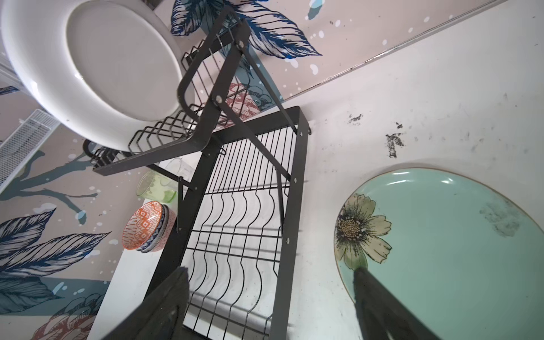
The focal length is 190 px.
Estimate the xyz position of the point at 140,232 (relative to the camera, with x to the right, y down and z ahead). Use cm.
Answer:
(-34.7, 16.2, 50.7)

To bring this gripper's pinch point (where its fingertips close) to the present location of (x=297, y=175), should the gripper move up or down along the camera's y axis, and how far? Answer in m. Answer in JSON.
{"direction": "up", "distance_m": 0.036}

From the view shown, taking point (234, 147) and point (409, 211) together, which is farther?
point (234, 147)

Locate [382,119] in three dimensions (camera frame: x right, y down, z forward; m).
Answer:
(0.209, -0.084, 0.358)

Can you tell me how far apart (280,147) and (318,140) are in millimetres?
89

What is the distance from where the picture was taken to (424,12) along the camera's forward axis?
1.283 feet

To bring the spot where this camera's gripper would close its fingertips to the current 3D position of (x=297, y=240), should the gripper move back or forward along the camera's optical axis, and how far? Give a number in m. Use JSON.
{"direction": "forward", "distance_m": 0.219}

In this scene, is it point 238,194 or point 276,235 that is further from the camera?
point 238,194

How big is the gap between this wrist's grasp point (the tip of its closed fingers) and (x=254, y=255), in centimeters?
28.6

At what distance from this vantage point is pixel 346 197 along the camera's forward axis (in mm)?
326

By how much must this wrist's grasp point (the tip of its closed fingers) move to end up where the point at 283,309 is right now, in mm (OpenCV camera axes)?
(18, 130, 163)

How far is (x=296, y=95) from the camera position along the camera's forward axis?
56.0 cm

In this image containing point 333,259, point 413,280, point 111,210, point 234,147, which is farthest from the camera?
point 111,210

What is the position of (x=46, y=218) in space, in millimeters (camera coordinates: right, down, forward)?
(-662, 142, 561)

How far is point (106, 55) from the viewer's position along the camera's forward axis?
0.222 m

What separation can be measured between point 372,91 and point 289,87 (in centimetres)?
23.1

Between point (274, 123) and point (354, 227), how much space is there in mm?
278

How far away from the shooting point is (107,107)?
0.217m

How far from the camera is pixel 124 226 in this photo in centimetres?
71.6

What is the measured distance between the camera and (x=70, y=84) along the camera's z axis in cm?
19.3

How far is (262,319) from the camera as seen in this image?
30.1cm

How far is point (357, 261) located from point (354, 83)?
1.166 ft

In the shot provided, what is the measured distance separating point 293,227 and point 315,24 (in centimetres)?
41.5

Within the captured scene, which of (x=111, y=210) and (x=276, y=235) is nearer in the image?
(x=276, y=235)

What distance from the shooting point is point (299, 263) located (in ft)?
1.040

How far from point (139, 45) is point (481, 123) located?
1.598 feet

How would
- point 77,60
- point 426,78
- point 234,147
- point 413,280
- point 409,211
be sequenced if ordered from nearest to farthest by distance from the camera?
point 77,60
point 413,280
point 409,211
point 426,78
point 234,147
